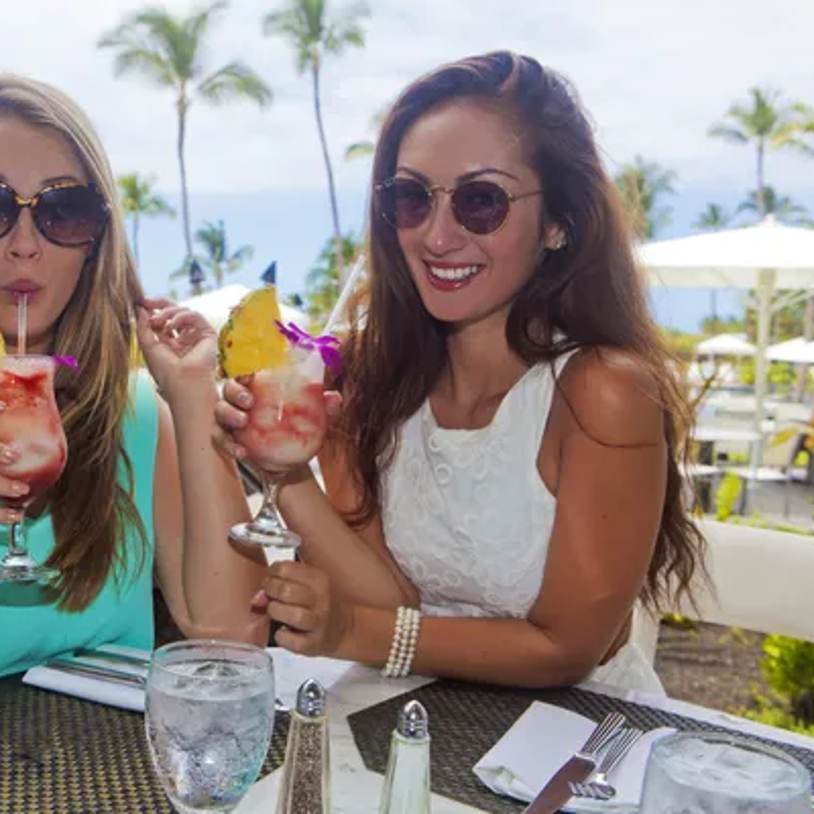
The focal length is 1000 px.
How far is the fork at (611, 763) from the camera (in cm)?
123.9
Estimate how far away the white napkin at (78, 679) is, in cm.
148.3
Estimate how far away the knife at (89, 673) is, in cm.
155.0
